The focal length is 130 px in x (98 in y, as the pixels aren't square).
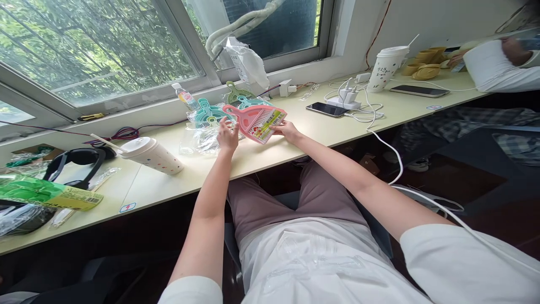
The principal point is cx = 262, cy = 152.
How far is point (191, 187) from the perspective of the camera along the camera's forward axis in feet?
1.239

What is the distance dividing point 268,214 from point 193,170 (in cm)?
31.1

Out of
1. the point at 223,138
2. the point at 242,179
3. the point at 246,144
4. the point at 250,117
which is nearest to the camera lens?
the point at 223,138

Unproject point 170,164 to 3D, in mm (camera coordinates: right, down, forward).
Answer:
(-270, 46, 395)

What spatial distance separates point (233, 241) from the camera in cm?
43.2

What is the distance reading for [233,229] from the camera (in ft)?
1.519

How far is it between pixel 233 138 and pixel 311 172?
14.61 inches

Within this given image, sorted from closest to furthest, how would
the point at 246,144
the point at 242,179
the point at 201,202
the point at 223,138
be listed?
1. the point at 201,202
2. the point at 223,138
3. the point at 246,144
4. the point at 242,179

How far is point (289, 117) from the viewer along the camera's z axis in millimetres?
739

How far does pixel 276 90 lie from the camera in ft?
2.539

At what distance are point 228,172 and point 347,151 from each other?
1.063m

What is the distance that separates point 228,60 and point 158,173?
2.989ft

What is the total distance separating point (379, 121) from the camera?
0.436 m

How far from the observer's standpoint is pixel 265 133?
1.426 feet

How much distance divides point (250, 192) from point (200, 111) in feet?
1.651

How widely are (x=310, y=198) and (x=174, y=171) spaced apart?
1.537 ft

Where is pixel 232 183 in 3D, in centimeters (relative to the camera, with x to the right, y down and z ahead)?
(-14.0, 18.9, 62.4)

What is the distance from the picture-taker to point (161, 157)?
361 mm

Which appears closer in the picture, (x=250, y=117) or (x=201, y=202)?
(x=201, y=202)

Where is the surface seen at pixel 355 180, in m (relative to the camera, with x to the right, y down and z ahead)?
(0.177, 0.071, 0.255)

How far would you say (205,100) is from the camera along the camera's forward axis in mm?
602

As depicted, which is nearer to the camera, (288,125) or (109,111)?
(288,125)

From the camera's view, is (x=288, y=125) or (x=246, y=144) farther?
(x=246, y=144)
